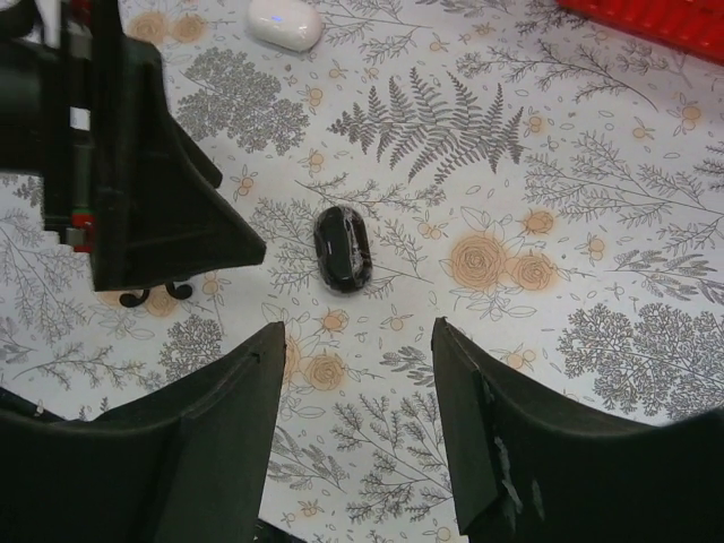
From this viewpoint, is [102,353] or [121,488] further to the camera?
[102,353]

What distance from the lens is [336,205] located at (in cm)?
35.6

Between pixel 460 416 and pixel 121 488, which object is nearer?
pixel 121 488

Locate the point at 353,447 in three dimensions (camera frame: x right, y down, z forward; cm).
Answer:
(-0.6, 12.4, 32.1)

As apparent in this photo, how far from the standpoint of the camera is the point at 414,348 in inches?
12.97

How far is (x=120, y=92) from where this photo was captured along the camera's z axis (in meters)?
0.150

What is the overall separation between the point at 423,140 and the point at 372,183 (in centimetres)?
5.4

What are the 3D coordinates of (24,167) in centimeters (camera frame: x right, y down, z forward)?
(-14.3, -4.6, 18.6)

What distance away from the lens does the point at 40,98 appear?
0.552ft

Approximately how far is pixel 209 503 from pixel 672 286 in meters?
0.348

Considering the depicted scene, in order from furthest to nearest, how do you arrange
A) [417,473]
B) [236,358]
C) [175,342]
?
[175,342] → [417,473] → [236,358]

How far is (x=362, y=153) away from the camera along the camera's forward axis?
0.362 metres

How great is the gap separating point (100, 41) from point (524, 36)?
0.332m

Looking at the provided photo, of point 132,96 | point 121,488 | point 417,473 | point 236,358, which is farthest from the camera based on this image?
point 417,473

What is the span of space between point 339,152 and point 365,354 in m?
0.165

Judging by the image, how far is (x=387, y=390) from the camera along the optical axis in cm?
32.6

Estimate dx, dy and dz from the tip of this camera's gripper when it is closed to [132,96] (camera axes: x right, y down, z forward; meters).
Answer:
(-0.078, -0.081, 0.002)

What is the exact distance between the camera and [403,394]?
1.064ft

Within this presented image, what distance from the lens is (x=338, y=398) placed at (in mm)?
329

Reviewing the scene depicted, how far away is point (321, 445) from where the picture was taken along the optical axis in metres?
0.324

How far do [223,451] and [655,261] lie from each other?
0.341 metres

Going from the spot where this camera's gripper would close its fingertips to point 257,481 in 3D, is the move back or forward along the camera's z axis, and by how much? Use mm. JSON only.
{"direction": "back", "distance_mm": 36}

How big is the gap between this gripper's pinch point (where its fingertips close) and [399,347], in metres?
0.187

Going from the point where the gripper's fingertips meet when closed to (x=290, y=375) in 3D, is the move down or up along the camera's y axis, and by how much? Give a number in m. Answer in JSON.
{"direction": "down", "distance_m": 0.055}

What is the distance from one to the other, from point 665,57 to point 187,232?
38.5 cm

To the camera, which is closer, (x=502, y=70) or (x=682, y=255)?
(x=682, y=255)

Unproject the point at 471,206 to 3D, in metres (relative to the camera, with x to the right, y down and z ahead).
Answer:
(0.084, -0.054, 0.344)
